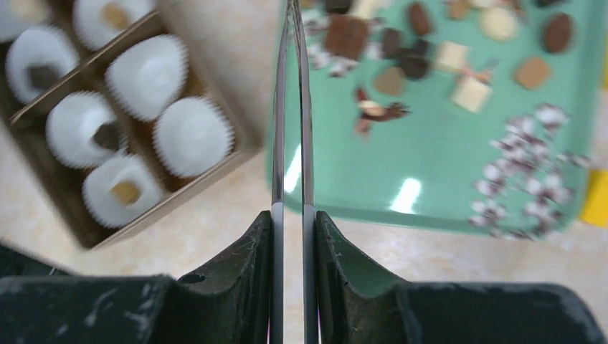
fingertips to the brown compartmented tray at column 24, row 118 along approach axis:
16.5 cm.
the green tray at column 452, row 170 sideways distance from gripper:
Right: 15.6 cm.
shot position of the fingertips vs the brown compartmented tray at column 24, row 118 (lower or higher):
Lower.
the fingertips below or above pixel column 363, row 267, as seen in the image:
Above.
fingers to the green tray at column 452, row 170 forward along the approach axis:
12.6 cm.
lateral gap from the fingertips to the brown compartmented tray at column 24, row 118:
Left: 28.1 cm.
